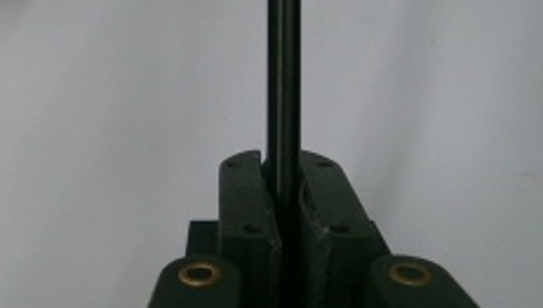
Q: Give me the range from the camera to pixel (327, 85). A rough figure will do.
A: 17 cm
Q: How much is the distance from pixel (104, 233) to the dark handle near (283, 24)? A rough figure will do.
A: 11 cm
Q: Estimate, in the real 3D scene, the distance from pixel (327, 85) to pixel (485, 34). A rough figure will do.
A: 5 cm
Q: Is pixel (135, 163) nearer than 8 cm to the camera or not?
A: No
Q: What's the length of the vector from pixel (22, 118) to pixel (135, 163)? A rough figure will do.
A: 5 cm
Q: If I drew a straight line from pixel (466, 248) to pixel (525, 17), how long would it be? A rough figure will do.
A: 8 cm
